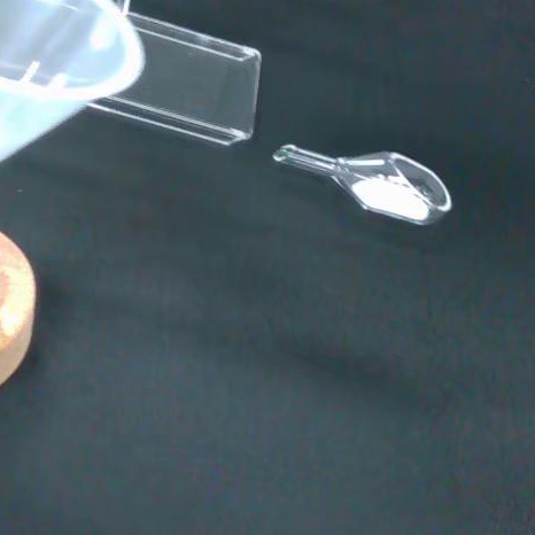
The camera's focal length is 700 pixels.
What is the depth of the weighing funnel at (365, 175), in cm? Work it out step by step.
Real span ≈ 10.6 cm
Edge pixels: (280, 147), (451, 204)
Span in the image = √((451 − 280)² + (204 − 147)²) = 180 px
Distance from the camera = focal length × real span / span in the image = 700 × 10.6 / 180 = 41.2 cm
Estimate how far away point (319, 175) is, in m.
0.424
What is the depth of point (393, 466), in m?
0.311
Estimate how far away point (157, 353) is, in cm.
31.8
